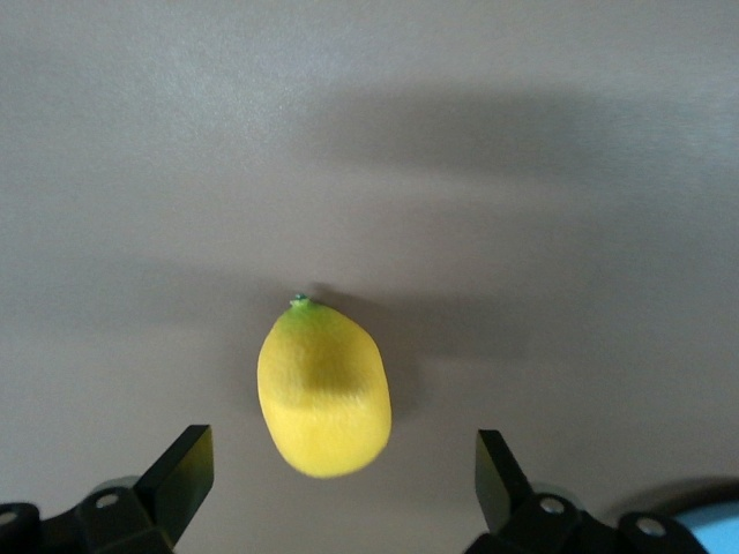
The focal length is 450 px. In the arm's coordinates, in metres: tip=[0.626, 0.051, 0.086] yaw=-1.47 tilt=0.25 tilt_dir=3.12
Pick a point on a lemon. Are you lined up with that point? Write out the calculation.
Lemon: pixel (325, 397)
Going straight down, the gripper lands at: (351, 397)
Offset right in the image ≈ -0.012 m
Offset up in the image ≈ 0.001 m
Image right, in the arm's axes = (cos(yaw), sin(yaw)) = (cos(-1.47), sin(-1.47)) = (0.101, -0.995)
Image up, in the arm's axes = (-sin(yaw), cos(yaw)) = (0.995, 0.101)
Move = offset right × image right + offset up × image up = -0.012 × (0.101, -0.995) + 0.001 × (0.995, 0.101) = (0.000, 0.012) m
New position = tip + move = (0.626, 0.051) + (0.000, 0.012) = (0.626, 0.063) m
Distance to move = √(0.000² + 0.012²) = 0.012 m
Lined up (within 0.02 m)? 0.012 < 0.02, so yes
